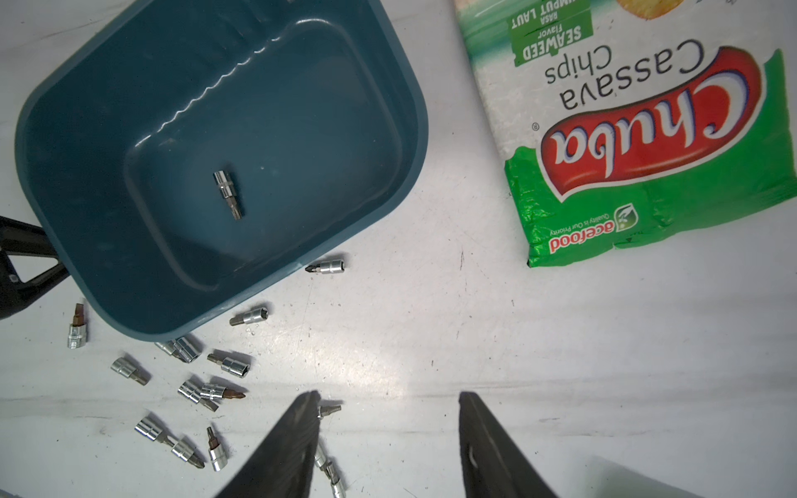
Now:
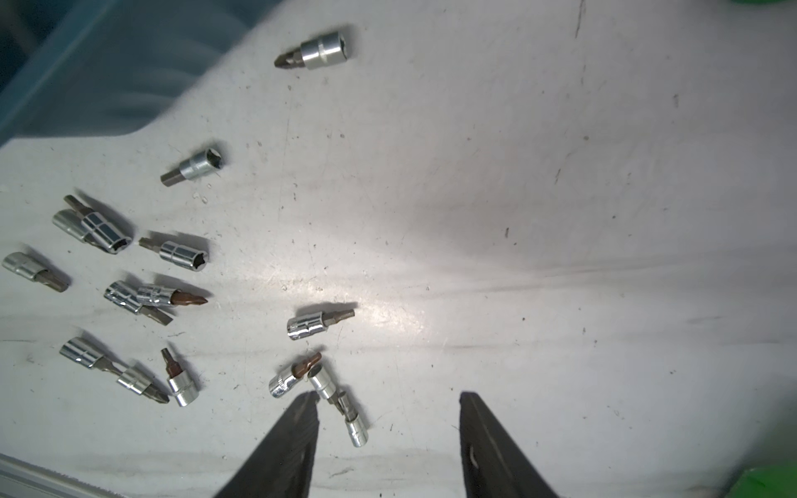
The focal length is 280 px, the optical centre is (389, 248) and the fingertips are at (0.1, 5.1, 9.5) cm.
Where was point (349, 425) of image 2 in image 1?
[333, 486]
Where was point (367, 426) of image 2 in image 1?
[346, 488]
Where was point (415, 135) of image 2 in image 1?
[380, 308]
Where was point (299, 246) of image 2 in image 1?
[309, 363]
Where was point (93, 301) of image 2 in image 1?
[163, 391]
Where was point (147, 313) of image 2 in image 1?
[203, 403]
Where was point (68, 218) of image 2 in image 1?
[167, 342]
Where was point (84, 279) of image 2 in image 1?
[160, 376]
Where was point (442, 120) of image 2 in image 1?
[395, 301]
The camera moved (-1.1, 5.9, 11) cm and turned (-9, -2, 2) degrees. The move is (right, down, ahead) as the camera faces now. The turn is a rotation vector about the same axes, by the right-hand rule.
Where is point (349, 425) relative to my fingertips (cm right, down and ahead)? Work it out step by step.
Match in image 1: (333, 486)
Lens distortion: small
With the camera's turn undone = (333, 486) rotated by (9, 2, -2) degrees = (355, 419)
Parallax in x = 355 - 349 = 6 px, too small to triangulate
Depth by eye ~ 17.3 cm
Right of the camera ~ -2.5 cm
Down from the camera ~ 10.2 cm
From the fingertips = (right, down, depth) - fingertips = (-2.5, 10.2, 17.3) - (0.1, 5.1, 9.5) = (-2.6, 5.1, 7.8) cm
Between the fingers? no
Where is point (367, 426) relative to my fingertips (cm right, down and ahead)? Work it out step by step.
Match in image 1: (346, 488)
Lens distortion: small
With the camera's turn undone = (346, 488) rotated by (9, 2, -2) degrees = (367, 421)
Parallax in y = 421 - 426 = -5 px, too small to triangulate
Depth by eye ~ 18.1 cm
Right of the camera ~ -1.4 cm
Down from the camera ~ 10.8 cm
From the fingertips = (right, down, depth) - fingertips = (-1.4, 10.8, 18.1) - (0.1, 5.1, 9.5) = (-1.5, 5.7, 8.6) cm
Between the fingers? no
